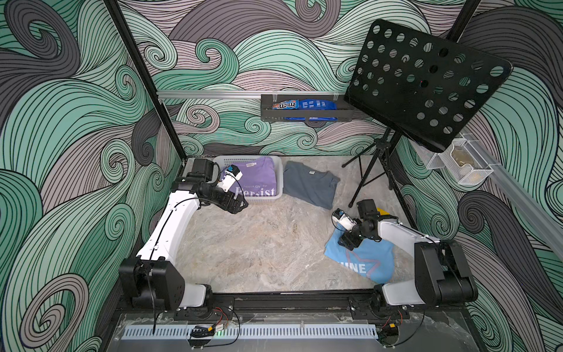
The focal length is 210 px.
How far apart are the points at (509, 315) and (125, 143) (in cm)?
136.4
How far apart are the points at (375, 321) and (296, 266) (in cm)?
31.4
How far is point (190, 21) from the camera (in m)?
0.773
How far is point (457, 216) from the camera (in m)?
0.797
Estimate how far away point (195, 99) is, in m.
1.007
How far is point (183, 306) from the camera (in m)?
0.523
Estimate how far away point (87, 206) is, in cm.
64.1
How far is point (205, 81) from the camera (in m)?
0.953
